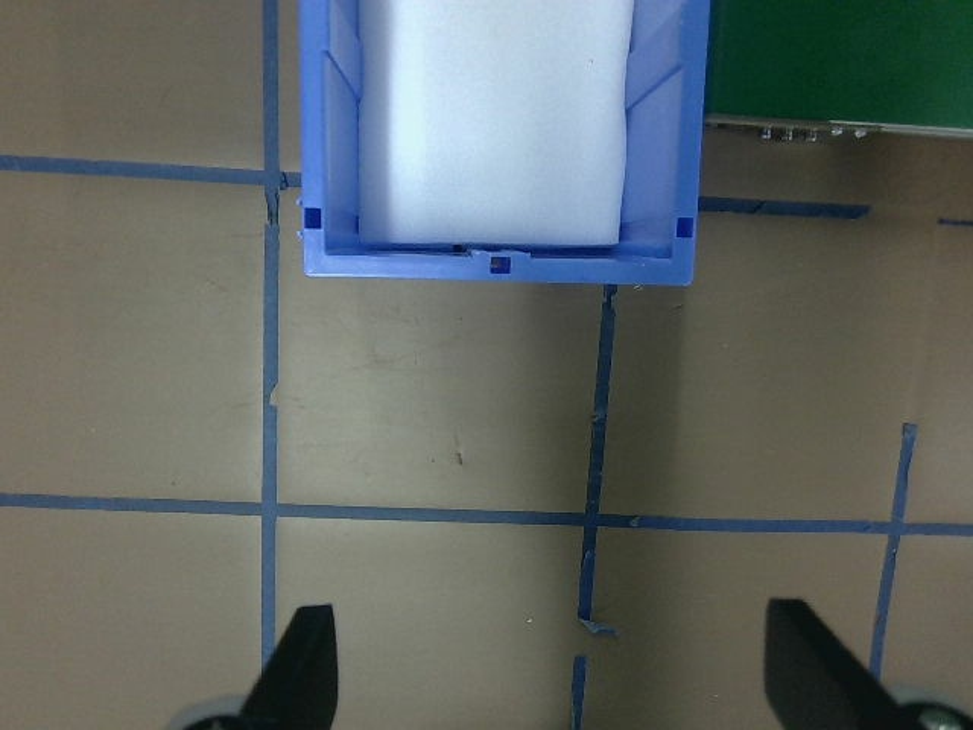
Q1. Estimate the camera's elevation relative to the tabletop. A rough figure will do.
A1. 498 mm

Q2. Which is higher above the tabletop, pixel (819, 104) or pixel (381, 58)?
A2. pixel (819, 104)

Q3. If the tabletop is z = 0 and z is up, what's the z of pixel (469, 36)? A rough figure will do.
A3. 32 mm

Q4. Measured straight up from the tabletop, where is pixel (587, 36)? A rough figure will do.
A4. 31 mm

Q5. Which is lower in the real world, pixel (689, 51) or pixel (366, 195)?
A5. pixel (366, 195)

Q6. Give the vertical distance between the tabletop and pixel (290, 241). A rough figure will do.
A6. 0 mm

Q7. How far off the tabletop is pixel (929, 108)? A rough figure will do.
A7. 67 mm

